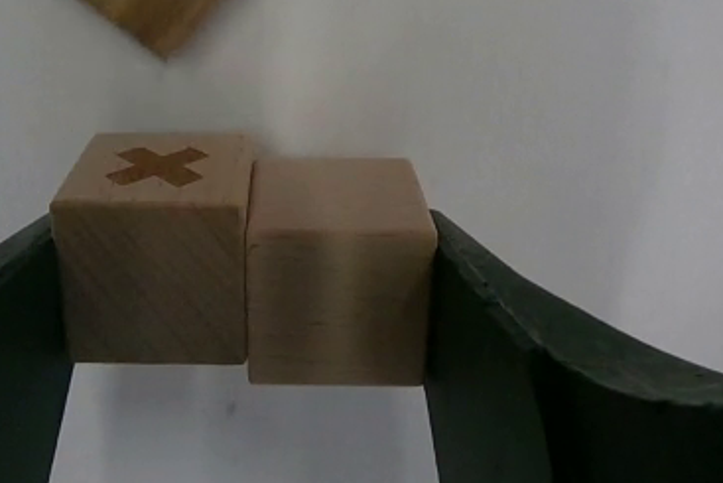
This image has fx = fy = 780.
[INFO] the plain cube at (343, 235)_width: 29 millimeters
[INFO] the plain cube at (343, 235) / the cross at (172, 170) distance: 32 millimeters
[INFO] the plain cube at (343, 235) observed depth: 121 millimeters
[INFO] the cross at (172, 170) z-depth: 131 millimeters
